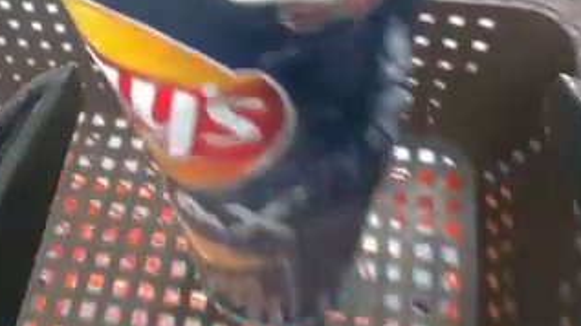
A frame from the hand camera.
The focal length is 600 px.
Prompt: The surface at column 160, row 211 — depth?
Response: approx. 27.4cm

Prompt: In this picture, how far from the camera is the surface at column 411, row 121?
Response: approx. 27.4cm

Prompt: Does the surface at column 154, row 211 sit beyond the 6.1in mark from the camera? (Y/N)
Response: Y

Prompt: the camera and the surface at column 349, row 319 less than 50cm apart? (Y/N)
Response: Y

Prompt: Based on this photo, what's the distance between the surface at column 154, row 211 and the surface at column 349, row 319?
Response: approx. 9.9cm

